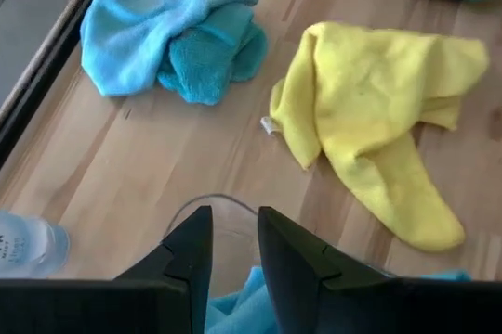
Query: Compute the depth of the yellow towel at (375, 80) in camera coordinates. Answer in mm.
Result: 282 mm
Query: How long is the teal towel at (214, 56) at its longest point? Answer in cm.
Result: 12.3 cm
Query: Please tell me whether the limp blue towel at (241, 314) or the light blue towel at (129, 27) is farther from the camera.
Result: The light blue towel
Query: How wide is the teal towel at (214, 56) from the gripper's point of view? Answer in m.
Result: 0.066 m
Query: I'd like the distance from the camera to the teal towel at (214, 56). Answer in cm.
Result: 29.2 cm
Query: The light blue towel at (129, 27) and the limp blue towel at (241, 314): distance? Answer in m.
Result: 0.300 m
